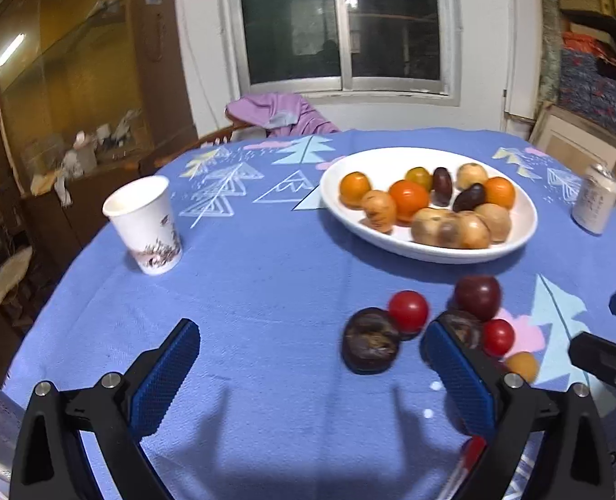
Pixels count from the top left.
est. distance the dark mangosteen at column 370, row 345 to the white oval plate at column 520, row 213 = 9.8 inches
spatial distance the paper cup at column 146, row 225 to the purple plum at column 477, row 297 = 11.0 inches
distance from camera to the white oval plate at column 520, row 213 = 10.0 inches
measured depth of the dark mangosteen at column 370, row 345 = 6.4 inches
